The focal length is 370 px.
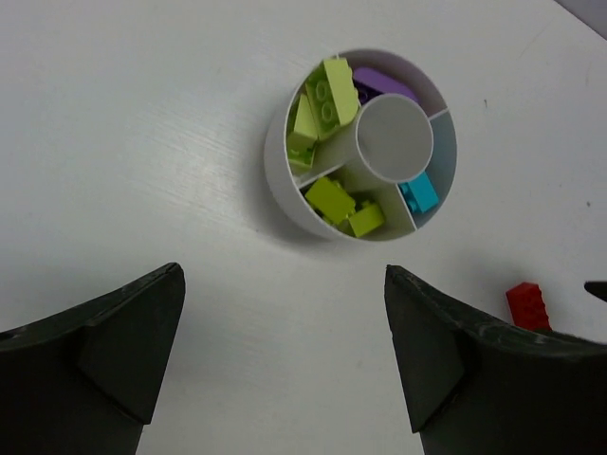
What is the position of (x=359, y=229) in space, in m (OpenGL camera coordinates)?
(0.054, 0.001, -0.317)

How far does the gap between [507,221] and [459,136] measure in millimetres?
119

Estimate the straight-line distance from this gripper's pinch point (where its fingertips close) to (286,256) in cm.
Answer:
20.9

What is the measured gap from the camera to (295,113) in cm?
27.6

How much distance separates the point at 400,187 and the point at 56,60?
0.969 feet

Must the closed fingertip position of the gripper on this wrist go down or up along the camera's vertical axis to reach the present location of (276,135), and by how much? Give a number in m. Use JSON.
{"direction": "up", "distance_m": 0.090}

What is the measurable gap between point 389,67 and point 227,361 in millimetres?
290

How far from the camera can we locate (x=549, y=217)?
0.461 metres

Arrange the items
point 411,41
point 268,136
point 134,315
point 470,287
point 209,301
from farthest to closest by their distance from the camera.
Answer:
point 470,287, point 411,41, point 209,301, point 268,136, point 134,315

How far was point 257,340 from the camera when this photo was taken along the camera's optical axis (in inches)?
13.79

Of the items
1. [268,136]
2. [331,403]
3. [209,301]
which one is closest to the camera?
[268,136]

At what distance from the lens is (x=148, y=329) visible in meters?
0.115

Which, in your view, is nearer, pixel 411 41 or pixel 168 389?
pixel 168 389

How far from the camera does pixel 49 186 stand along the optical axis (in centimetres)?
29.7

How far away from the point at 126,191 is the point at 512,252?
428mm

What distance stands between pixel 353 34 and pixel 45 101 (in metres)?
0.289

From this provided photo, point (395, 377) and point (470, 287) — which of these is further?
point (470, 287)

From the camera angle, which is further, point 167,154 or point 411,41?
point 411,41

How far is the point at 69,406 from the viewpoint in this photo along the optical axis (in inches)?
3.00

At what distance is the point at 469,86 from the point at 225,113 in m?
0.282

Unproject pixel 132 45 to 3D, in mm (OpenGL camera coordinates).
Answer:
(-140, 158, -314)

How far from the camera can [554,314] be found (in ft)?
1.525

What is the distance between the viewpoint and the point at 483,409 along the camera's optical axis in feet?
0.230

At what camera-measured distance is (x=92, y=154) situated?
1.004ft

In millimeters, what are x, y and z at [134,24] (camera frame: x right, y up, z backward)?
(-139, 177, -315)

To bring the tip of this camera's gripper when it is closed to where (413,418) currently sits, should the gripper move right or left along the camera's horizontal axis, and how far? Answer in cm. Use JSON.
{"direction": "right", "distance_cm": 4.1}

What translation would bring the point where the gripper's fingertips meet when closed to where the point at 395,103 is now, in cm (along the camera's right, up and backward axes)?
(7.6, 10.7, -11.3)
